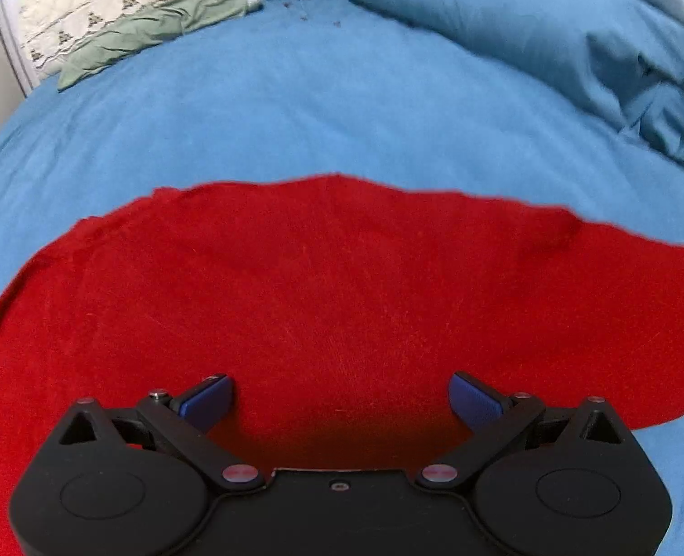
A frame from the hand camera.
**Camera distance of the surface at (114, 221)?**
That's 193 millimeters.

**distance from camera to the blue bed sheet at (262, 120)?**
The camera is 254 millimeters from the blue bed sheet at (262, 120).

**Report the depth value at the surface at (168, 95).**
The surface at (168, 95) sits about 332 millimeters away.

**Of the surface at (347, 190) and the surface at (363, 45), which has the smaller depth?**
The surface at (347, 190) sits closer.

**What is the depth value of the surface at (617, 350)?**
The camera is 118 millimeters from the surface at (617, 350).

